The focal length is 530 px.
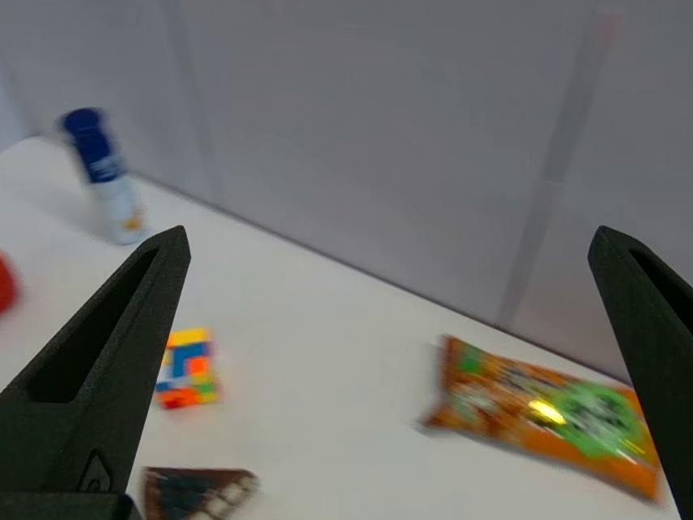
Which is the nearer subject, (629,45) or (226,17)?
(629,45)

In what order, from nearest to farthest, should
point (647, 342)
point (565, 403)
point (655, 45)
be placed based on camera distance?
point (647, 342)
point (655, 45)
point (565, 403)

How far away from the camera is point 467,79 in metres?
0.450

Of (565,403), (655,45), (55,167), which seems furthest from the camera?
(55,167)

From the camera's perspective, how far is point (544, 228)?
20.12 inches

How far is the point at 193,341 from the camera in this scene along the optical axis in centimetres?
58.3

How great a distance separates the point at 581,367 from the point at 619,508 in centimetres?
14.6

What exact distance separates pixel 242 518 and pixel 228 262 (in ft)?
1.175

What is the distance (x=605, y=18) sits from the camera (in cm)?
37.1

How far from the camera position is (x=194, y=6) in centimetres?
54.8

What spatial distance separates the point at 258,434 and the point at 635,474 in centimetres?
36.7

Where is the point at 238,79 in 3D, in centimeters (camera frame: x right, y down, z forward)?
(-12.2, -20.2, 58.3)

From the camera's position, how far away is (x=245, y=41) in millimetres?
545

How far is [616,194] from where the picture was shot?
0.447 metres

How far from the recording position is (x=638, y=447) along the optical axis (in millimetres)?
503

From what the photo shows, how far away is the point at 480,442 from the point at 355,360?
0.163m

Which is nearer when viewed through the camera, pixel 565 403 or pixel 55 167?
pixel 565 403

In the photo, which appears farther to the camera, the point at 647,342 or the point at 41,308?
the point at 41,308

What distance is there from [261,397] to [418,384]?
177mm

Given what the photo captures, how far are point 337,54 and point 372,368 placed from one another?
337 millimetres

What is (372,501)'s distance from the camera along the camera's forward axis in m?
0.498

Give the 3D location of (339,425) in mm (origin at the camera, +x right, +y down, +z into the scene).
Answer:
(-9, 176, 556)

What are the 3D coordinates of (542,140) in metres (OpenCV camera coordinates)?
(0.161, -0.099, 0.450)
